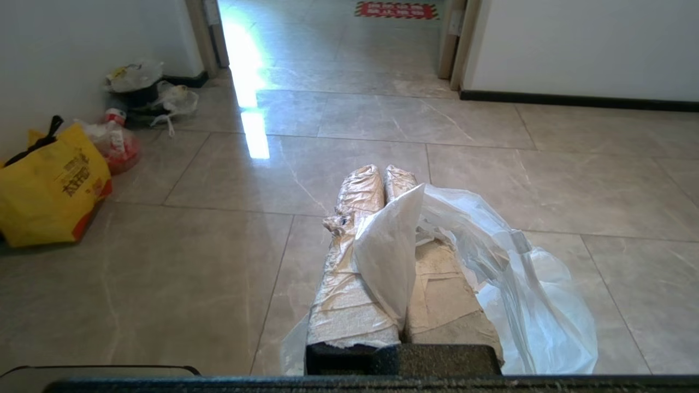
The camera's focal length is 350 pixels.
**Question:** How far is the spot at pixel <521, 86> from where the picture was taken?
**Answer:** ~5.0 feet

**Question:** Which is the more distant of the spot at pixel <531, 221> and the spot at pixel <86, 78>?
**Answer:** the spot at pixel <86, 78>

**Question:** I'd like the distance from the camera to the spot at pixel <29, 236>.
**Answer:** ~2.9 feet

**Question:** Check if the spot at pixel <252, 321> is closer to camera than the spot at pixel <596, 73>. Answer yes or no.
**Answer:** yes

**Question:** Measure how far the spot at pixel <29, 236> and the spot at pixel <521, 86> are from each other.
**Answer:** ~5.8 feet

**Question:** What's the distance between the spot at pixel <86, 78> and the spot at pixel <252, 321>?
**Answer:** ~3.5 feet

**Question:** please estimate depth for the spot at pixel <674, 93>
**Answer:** ~4.9 feet

